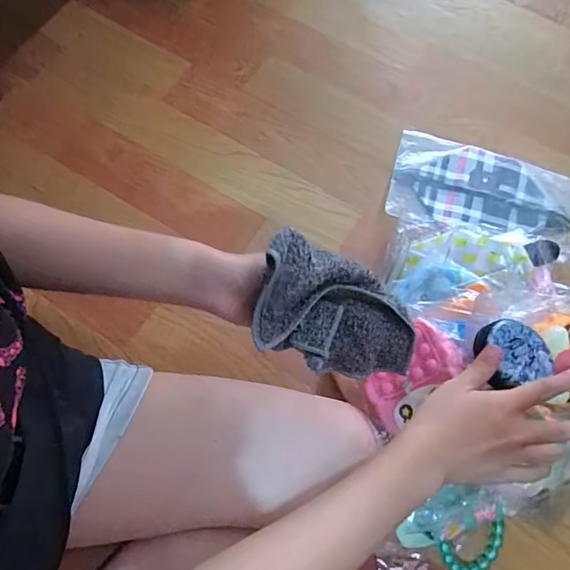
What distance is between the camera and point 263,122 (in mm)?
684

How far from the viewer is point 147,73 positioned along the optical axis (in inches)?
27.96

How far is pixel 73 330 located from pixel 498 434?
19.16 inches

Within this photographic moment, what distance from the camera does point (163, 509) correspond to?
0.42m

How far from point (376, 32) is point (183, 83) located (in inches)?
12.66

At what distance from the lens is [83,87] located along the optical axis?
68.2 centimetres

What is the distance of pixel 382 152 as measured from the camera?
67.1 cm

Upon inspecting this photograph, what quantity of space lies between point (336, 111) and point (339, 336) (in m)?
0.43

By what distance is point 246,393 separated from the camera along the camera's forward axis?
465 millimetres

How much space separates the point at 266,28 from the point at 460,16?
1.053 ft

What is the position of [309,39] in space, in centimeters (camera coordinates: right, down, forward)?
(3.9, -38.9, 73.1)

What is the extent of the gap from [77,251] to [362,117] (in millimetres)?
492

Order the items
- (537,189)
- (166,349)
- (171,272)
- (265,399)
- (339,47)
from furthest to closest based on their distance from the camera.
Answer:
(339,47) → (537,189) → (166,349) → (265,399) → (171,272)

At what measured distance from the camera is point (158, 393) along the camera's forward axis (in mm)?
472

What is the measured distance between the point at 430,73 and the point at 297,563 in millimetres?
705

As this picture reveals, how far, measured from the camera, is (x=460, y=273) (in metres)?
0.54

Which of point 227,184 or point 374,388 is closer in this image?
point 374,388

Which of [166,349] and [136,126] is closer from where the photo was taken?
[166,349]

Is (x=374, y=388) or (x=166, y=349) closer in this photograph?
(x=374, y=388)

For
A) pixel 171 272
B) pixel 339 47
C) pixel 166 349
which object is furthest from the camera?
pixel 339 47

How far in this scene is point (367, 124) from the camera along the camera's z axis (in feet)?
2.25

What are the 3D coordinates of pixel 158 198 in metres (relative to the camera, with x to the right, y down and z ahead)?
(-0.178, -0.122, 0.652)

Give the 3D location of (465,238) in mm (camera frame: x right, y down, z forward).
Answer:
(226, -59, 579)
